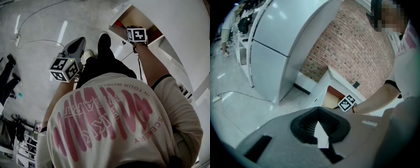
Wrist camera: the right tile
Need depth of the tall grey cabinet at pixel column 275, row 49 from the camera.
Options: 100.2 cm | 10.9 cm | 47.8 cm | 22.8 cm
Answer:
22.8 cm
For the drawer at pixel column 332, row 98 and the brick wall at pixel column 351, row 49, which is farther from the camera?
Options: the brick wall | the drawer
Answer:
the brick wall
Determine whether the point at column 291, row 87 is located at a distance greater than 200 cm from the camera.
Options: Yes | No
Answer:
No
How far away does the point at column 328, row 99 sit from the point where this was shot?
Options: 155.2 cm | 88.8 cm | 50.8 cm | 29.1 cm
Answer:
50.8 cm
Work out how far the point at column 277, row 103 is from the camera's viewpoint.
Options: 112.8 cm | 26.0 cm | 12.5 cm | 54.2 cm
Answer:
54.2 cm
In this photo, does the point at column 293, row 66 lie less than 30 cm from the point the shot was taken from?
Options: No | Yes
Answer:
No
